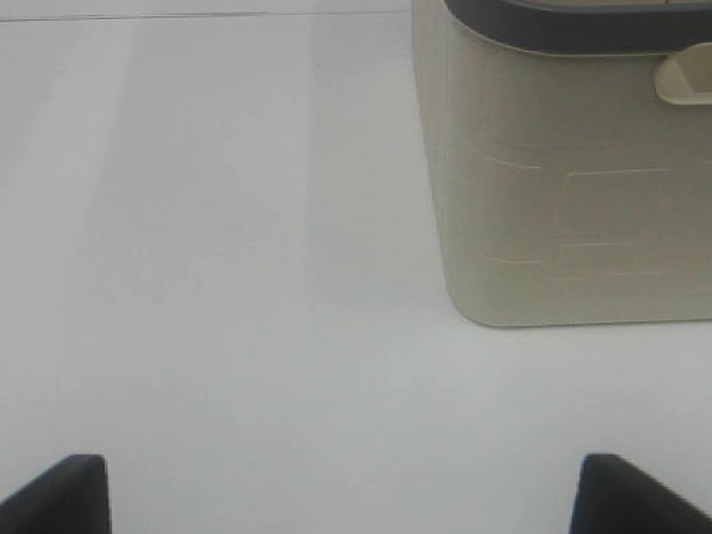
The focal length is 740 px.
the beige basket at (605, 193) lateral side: Right
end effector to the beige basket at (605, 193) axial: 26 cm
